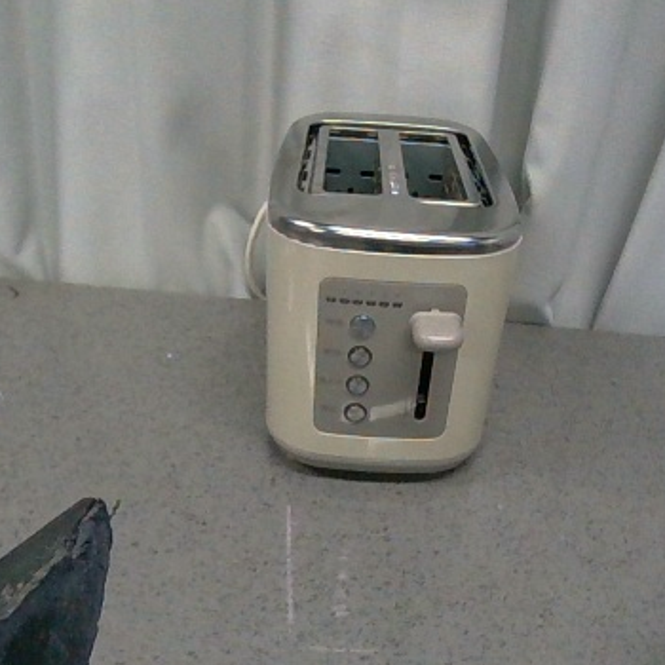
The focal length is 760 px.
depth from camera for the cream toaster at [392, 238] Approx. 41.6 cm.
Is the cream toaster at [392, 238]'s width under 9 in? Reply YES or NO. YES.
